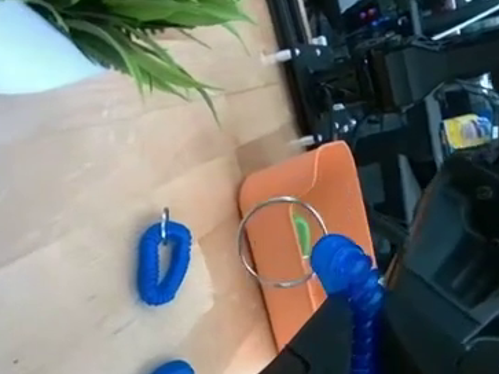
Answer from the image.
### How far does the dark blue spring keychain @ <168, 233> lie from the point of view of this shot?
It's roughly 28.1 centimeters from the lens.

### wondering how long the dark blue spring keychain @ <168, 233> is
Somewhere around 6.2 centimeters.

